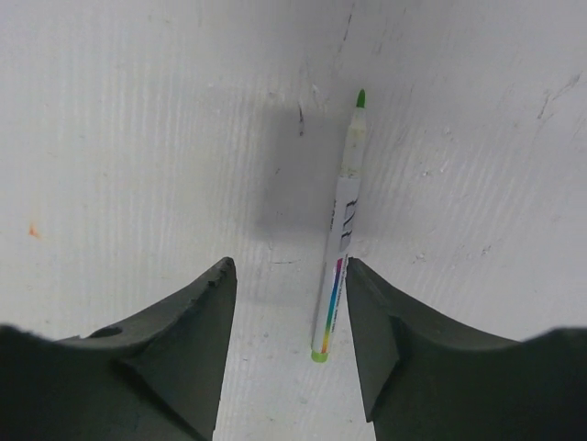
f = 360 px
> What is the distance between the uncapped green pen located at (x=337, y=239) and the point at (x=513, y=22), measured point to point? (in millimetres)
It's about 112 millimetres.
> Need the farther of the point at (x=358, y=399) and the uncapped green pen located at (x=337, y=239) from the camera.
I think the point at (x=358, y=399).
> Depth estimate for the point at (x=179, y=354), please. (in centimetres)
I'd say 7.5 centimetres.
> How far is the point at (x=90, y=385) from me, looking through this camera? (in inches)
The point at (x=90, y=385) sits about 1.9 inches away.
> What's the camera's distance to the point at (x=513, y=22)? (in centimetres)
13.6 centimetres or so.
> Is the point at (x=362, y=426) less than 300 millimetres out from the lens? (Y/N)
Y
